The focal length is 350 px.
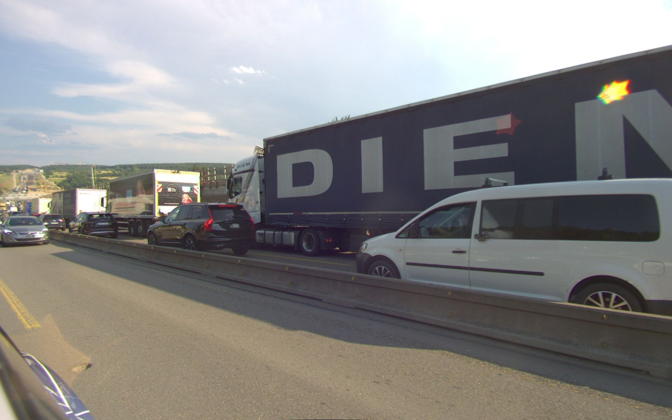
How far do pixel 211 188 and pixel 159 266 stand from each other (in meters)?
21.6

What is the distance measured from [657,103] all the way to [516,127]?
2.12m

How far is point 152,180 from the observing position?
19.4 metres

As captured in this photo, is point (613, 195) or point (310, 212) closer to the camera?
point (613, 195)

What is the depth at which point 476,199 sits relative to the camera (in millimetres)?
4987

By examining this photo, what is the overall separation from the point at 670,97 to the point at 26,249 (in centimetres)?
2213

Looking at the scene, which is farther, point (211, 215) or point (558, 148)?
point (211, 215)

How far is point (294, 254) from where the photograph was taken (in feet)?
39.0

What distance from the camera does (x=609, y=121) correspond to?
6.21m

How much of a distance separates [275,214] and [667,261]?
10.2 meters

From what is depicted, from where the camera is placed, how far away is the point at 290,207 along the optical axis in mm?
11748

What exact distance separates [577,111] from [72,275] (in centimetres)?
1168

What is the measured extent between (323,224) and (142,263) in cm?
557

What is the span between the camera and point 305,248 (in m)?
11.3

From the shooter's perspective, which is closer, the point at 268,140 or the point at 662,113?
the point at 662,113

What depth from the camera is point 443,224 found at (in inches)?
206

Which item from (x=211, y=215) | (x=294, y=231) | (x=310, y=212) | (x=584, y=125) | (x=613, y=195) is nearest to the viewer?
(x=613, y=195)

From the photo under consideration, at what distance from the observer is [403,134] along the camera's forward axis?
8928 mm

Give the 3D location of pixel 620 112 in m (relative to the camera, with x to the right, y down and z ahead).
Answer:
(5.09, -1.64, 6.13)

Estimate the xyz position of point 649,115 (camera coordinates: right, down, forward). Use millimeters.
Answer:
(5366, -1526, 5884)

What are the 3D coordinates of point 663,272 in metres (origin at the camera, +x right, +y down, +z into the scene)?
(3.40, 0.63, 3.57)

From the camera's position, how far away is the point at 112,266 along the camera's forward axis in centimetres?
1018

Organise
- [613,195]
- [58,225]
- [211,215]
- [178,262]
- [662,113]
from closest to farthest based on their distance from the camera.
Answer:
1. [613,195]
2. [662,113]
3. [178,262]
4. [211,215]
5. [58,225]
